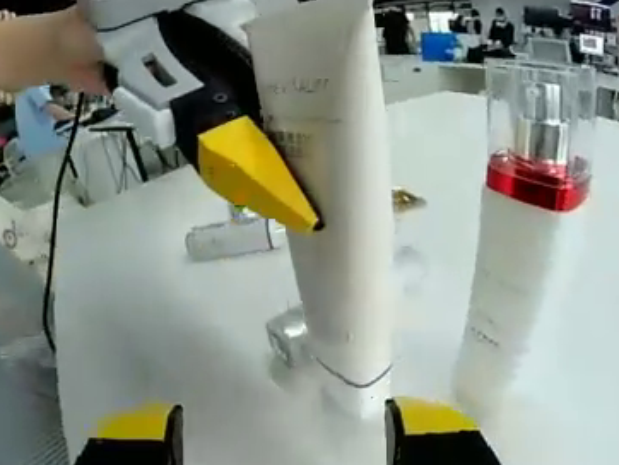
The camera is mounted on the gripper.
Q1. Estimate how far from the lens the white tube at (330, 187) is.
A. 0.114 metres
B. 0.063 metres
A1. A

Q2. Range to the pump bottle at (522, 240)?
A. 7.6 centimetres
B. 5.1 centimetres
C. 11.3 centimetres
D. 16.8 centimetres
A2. C

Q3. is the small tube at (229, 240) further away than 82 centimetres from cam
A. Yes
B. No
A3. B

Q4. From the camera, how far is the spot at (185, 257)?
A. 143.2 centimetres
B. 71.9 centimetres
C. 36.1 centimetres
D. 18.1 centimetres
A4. C

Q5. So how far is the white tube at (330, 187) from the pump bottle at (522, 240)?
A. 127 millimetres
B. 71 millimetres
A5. B

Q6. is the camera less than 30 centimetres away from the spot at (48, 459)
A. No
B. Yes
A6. B

